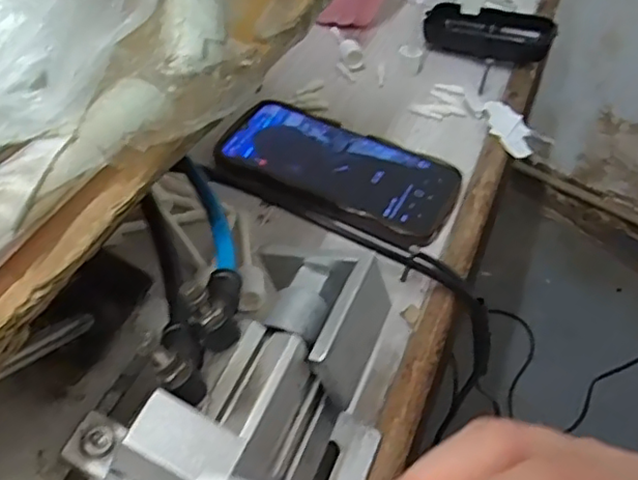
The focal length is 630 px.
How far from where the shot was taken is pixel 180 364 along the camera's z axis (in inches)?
8.58

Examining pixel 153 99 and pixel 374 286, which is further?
pixel 374 286

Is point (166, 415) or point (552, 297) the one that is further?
point (552, 297)

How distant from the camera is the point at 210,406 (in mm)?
223

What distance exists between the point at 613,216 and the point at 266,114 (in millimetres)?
1186

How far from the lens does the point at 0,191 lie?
195 mm

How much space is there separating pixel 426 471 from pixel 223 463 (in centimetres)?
8.6

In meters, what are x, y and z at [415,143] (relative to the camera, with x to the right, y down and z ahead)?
(0.074, -0.074, 0.479)

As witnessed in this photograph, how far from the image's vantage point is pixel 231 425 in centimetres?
21.8

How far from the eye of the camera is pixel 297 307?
0.274 metres

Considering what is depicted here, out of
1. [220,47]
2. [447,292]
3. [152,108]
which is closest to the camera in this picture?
[152,108]

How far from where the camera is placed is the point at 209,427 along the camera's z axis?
0.209m

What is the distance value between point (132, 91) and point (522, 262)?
1.330 metres

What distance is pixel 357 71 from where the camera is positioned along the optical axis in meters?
0.540

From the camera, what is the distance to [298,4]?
11.82 inches

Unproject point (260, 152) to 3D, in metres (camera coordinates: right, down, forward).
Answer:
(-0.042, -0.062, 0.448)

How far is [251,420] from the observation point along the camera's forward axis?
0.218 meters

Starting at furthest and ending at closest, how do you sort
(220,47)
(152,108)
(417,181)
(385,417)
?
(417,181), (385,417), (220,47), (152,108)

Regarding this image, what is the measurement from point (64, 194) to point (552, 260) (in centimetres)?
137.7

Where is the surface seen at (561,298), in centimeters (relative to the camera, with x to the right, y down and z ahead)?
(51.8, 12.4, 133.6)

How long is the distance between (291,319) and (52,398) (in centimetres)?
10.5

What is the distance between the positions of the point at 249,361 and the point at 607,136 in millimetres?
1352
